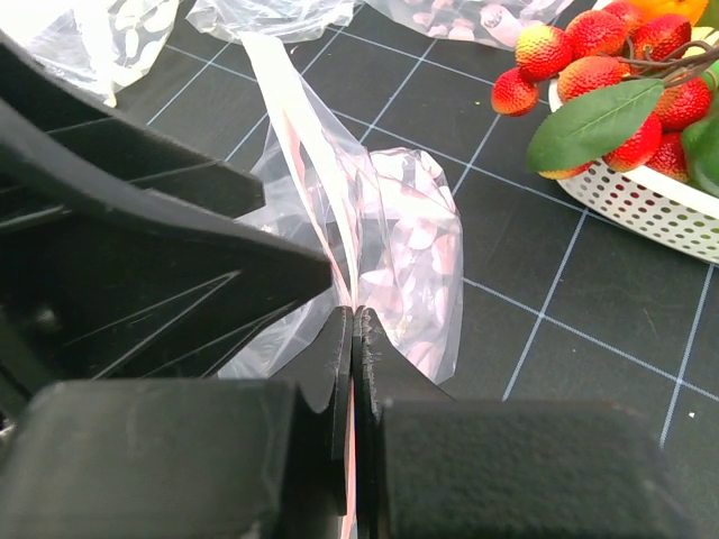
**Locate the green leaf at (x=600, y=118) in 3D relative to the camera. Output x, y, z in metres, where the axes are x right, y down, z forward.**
(0.146, -0.092, 0.265)

